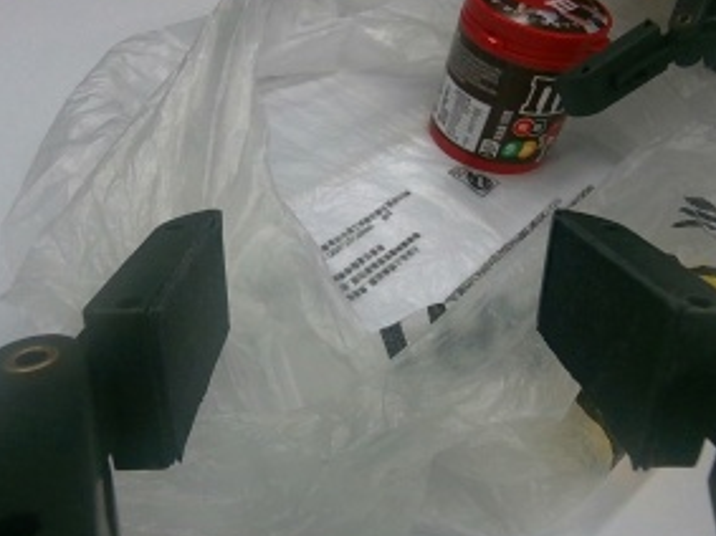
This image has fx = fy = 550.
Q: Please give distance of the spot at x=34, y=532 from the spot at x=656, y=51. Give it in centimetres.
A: 24.8 centimetres
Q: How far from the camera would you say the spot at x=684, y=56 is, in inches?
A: 8.4 inches
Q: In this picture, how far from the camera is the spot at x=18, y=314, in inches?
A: 7.4 inches
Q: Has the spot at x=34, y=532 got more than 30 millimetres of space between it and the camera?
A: yes
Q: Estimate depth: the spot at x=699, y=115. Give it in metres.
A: 0.276 metres
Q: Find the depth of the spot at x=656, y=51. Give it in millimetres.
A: 217 millimetres
